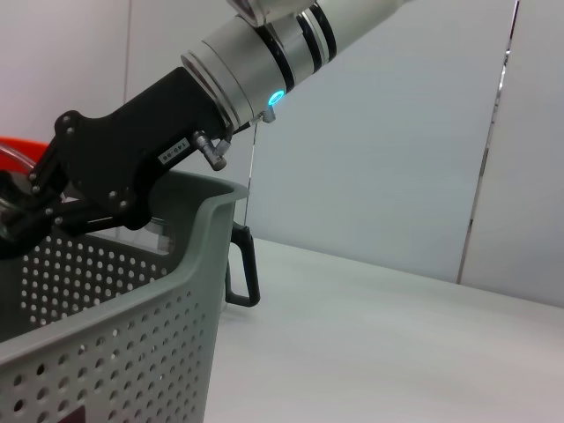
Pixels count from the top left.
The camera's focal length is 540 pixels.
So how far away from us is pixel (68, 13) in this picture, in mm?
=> 670
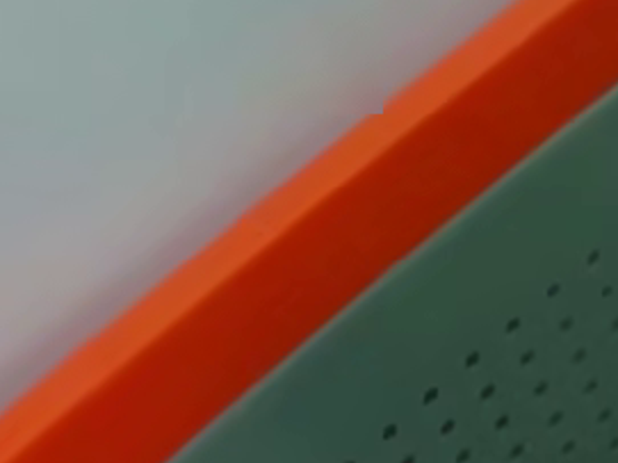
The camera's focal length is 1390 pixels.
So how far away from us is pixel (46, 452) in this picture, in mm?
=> 203
